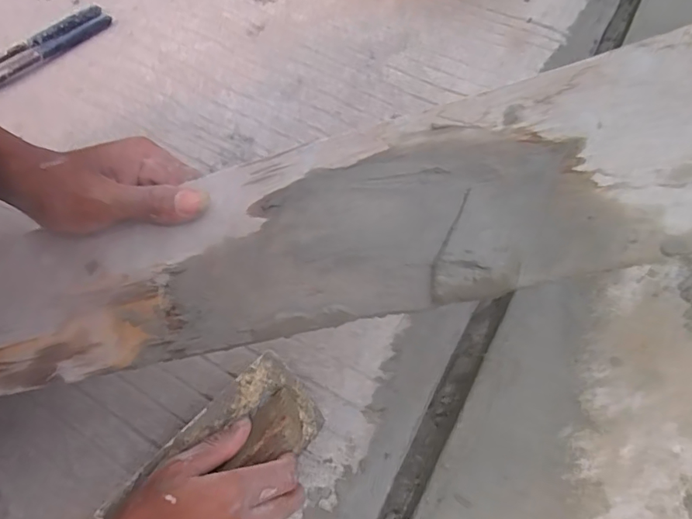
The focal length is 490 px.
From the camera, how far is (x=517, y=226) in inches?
10.62

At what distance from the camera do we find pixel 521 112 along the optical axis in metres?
0.28

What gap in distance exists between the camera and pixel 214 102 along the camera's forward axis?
1.842 feet

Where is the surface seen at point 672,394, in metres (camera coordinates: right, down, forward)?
(0.264, 0.110, 0.416)

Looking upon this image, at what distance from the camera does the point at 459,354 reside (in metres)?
0.47

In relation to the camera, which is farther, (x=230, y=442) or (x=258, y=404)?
(x=258, y=404)

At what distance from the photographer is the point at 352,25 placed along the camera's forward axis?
0.63m

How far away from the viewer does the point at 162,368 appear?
415 millimetres

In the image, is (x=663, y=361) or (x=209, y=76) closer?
(x=663, y=361)

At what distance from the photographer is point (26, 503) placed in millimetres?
368

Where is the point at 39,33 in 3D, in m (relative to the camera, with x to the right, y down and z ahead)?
(-0.384, -0.282, 0.578)

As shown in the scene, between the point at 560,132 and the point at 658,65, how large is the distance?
6.0 cm

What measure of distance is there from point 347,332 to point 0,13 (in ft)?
2.04

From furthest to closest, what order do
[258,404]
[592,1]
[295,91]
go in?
[592,1]
[295,91]
[258,404]

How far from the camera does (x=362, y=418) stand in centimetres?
41.2

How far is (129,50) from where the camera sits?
594 millimetres

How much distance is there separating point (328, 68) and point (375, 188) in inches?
14.54

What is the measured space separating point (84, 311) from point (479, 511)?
1.044 feet

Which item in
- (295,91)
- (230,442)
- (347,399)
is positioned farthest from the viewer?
(295,91)

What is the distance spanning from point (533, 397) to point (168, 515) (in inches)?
11.65

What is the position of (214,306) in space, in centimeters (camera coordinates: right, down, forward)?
(-8.0, 2.8, 28.7)

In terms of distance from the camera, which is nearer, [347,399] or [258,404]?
[258,404]

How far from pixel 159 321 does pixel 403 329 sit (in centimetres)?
23.1
